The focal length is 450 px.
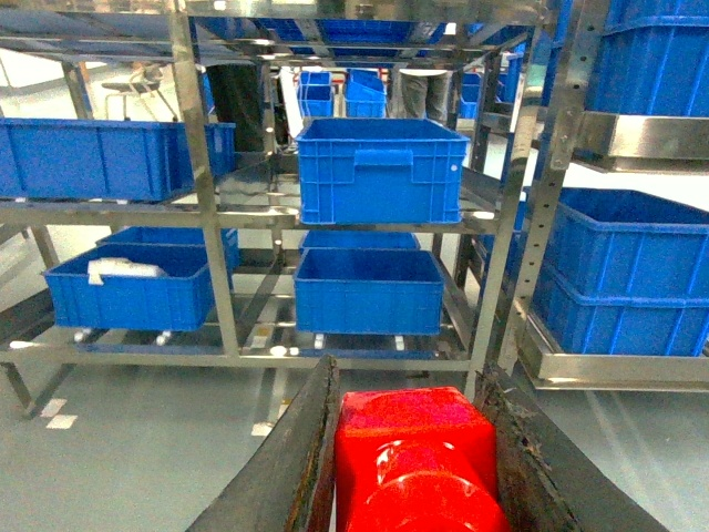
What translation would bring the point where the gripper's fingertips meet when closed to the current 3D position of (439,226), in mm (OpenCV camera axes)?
(158, -129, 850)

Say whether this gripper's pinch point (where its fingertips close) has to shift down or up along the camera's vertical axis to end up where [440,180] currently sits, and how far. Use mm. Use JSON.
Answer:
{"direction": "up", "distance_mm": 206}

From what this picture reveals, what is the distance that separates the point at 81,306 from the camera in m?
1.258

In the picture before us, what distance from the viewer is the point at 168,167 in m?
1.043

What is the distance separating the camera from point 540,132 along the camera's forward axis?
1.030 m

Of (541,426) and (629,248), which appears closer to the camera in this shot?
(541,426)

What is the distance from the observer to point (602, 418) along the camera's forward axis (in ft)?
4.549

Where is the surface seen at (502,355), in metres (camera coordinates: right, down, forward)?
(0.391, 0.219, 1.228)

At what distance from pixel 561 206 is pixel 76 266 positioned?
4.581 ft

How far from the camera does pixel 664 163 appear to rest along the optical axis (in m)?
0.817

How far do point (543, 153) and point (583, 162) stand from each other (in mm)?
83

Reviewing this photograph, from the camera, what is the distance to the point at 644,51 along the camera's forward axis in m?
0.750

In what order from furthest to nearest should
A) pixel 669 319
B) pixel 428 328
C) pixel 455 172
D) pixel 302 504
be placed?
1. pixel 428 328
2. pixel 669 319
3. pixel 455 172
4. pixel 302 504

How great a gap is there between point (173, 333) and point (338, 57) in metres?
0.948

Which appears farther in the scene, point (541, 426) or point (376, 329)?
point (376, 329)

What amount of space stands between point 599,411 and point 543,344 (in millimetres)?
483

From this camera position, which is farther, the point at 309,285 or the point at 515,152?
the point at 309,285

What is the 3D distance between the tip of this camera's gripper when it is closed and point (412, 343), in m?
1.227

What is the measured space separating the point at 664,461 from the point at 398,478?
1541 mm

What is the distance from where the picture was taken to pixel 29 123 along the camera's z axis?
37.94 inches

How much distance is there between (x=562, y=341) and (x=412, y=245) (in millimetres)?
662

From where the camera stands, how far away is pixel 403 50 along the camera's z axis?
1.119 metres

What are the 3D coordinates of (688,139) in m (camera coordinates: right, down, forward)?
(0.587, -0.246, 0.791)

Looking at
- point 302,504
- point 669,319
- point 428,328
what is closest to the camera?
point 302,504

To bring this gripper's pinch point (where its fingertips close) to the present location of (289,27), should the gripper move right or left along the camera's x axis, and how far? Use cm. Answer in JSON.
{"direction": "left", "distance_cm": 15.6}

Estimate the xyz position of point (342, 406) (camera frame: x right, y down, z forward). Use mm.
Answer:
(-4, 28, 94)

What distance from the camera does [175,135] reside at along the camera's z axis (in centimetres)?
106.0
